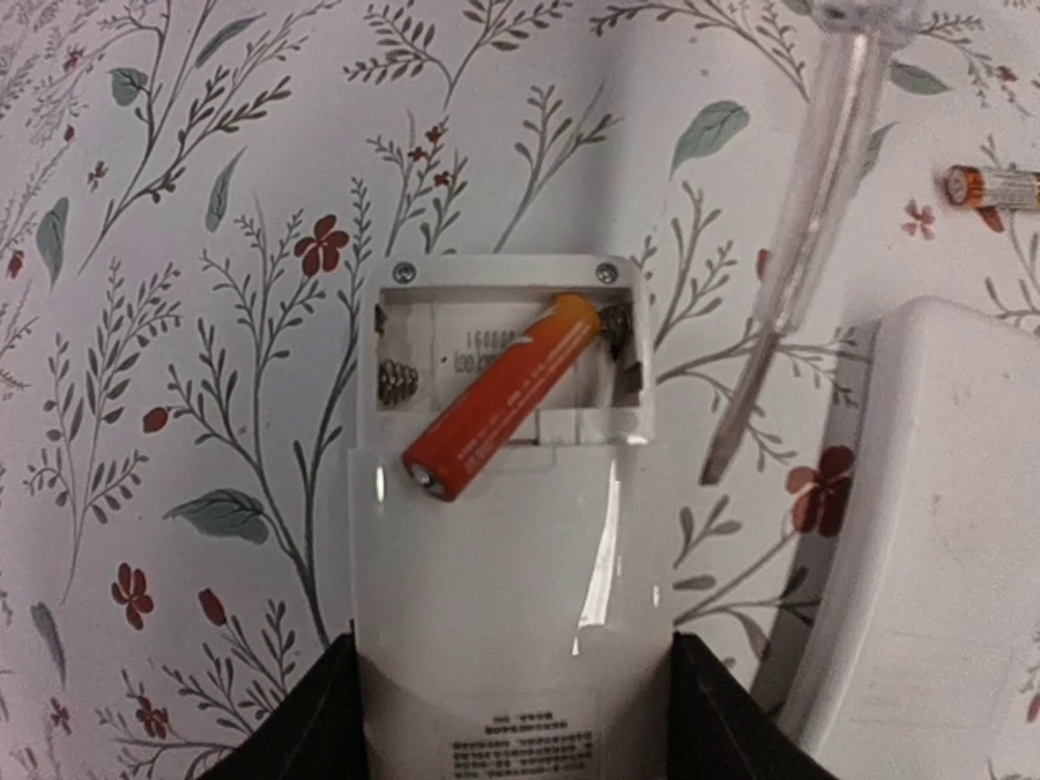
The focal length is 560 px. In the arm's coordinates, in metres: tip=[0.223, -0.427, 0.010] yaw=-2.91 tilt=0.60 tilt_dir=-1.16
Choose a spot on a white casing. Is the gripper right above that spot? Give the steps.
White casing: pixel (511, 610)
Where the gripper would land: (517, 662)
Offset right in the picture ≈ 0.001 m
Offset up in the picture ≈ 0.013 m
Picture right, in the arm's axes = (cos(yaw), sin(yaw)) = (cos(-2.91), sin(-2.91)) = (-0.973, -0.230)
Picture up, in the arm's axes = (-sin(yaw), cos(yaw)) = (0.230, -0.973)
Move = offset right × picture right + offset up × picture up = 0.001 × (-0.973, -0.230) + 0.013 × (0.230, -0.973) = (0.002, -0.013) m
New position = tip + move = (0.223, -0.427) + (0.002, -0.013) = (0.225, -0.440) m
Length of the move = √(0.002² + (-0.013)²) = 0.013 m
Lined up (within 0.02 m)? 0.013 < 0.02, so yes
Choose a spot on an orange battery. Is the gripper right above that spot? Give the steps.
Orange battery: pixel (485, 415)
Where the gripper would land: (517, 662)
Offset right in the picture ≈ -0.003 m
Offset up in the picture ≈ 0.045 m
Picture right, in the arm's axes = (cos(yaw), sin(yaw)) = (cos(-2.91), sin(-2.91)) = (-0.973, -0.230)
Picture up, in the arm's axes = (-sin(yaw), cos(yaw)) = (0.230, -0.973)
Move = offset right × picture right + offset up × picture up = -0.003 × (-0.973, -0.230) + 0.045 × (0.230, -0.973) = (0.013, -0.043) m
New position = tip + move = (0.223, -0.427) + (0.013, -0.043) = (0.236, -0.470) m
Length of the move = √(0.013² + (-0.043)²) = 0.045 m
Lined up (within 0.02 m)? 0.045 ≥ 0.02, so no
